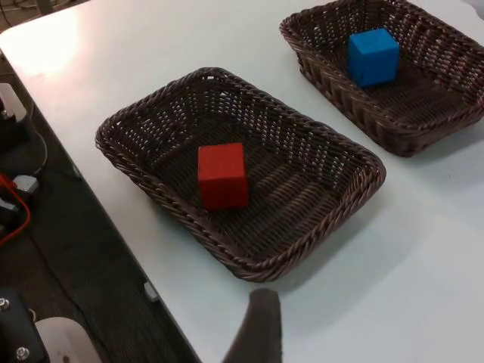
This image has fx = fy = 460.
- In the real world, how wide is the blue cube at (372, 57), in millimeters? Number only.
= 66
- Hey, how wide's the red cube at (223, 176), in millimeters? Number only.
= 49
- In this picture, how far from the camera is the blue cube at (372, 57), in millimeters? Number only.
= 592
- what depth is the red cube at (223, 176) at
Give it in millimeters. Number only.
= 465
